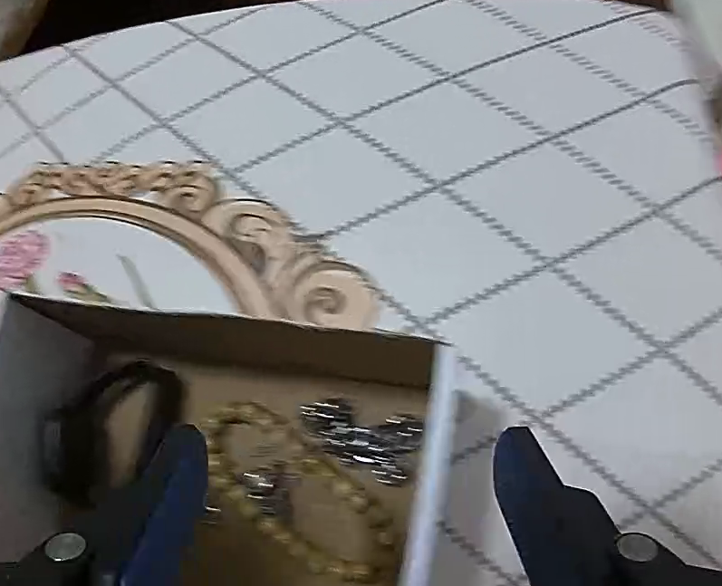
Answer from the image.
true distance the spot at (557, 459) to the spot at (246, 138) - 22 centimetres
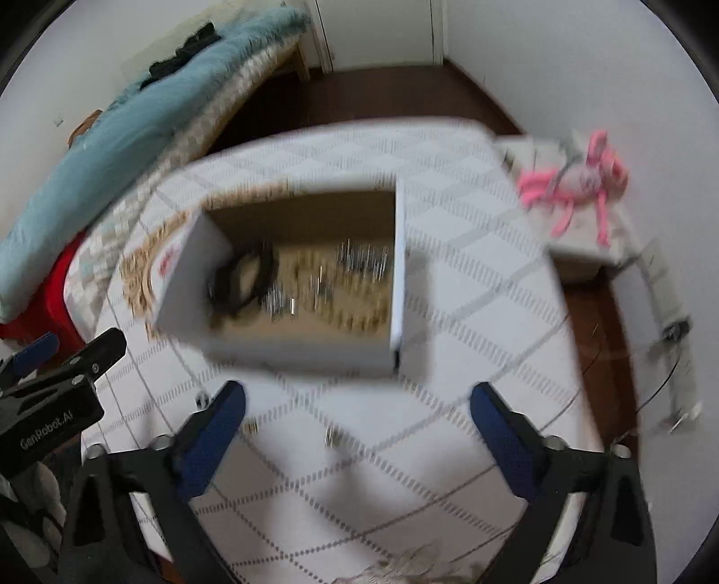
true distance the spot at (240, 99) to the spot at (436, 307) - 96 centimetres
